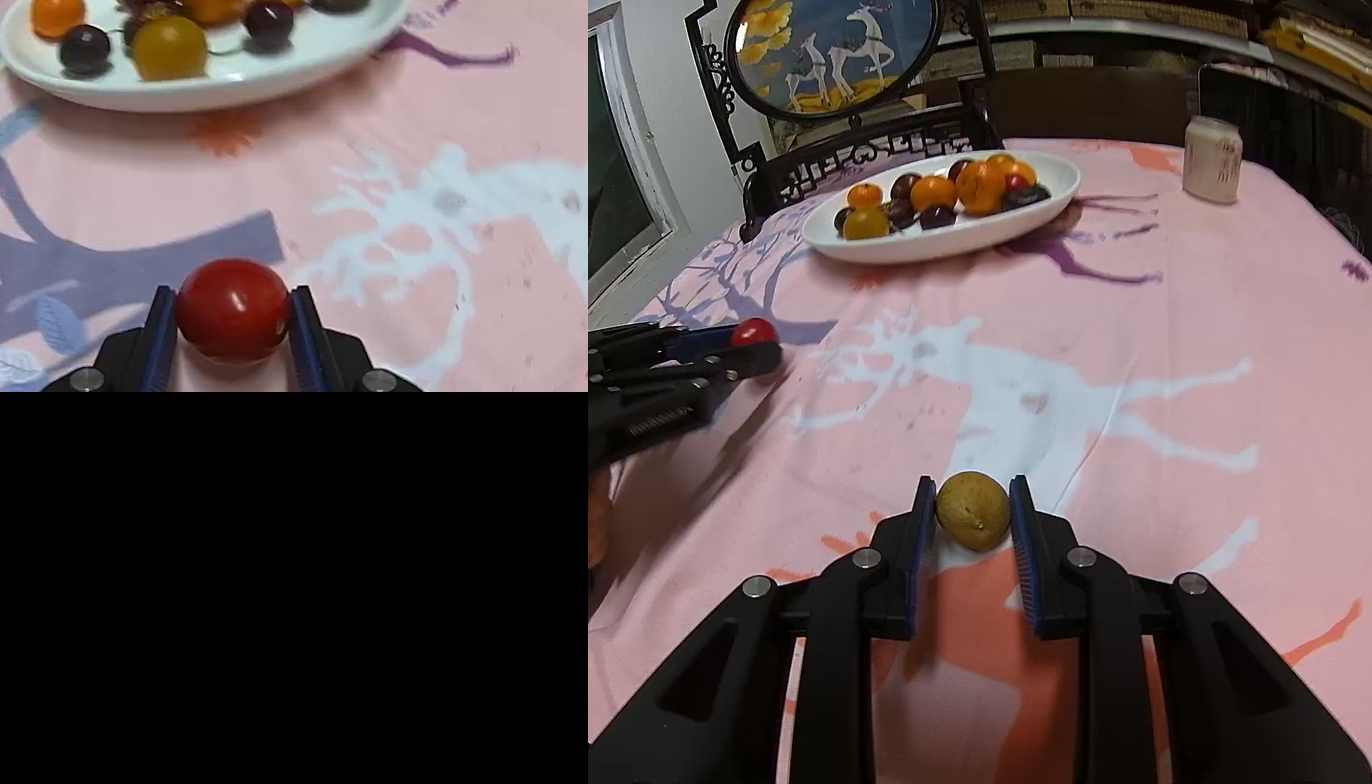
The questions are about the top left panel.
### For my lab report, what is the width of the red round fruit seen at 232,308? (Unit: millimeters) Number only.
31

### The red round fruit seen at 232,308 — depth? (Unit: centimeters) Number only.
11.0

